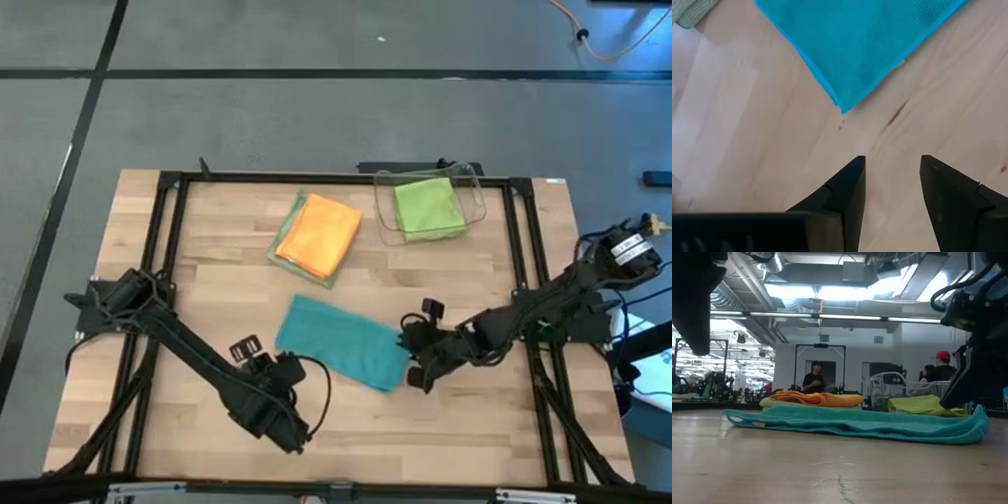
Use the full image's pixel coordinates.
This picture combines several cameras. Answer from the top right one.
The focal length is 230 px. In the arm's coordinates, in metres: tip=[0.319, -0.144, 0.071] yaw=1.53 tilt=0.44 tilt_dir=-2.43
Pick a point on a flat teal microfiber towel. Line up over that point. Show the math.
Flat teal microfiber towel: pixel (855, 38)
Spot straight below the gripper: (912, 149)
Error right in the picture ≈ -0.044 m
Error up in the picture ≈ 0.089 m
Picture right, in the arm's axes = (cos(yaw), sin(yaw)) = (cos(1.53), sin(1.53)) = (0.041, 0.999)
Picture up, in the arm's axes = (-sin(yaw), cos(yaw)) = (-0.999, 0.041)
Move = error right * picture right + error up * picture up = -0.044 * (0.041, 0.999) + 0.089 * (-0.999, 0.041) = (-0.091, -0.040) m
Target = tip + move = (0.319, -0.144) + (-0.091, -0.040) = (0.228, -0.184) m
Length of the move = sqrt((-0.091)^2 + (-0.040)^2) = 0.099 m
Lined up before moving (within 0.02 m)? 0.099 >= 0.02, so no
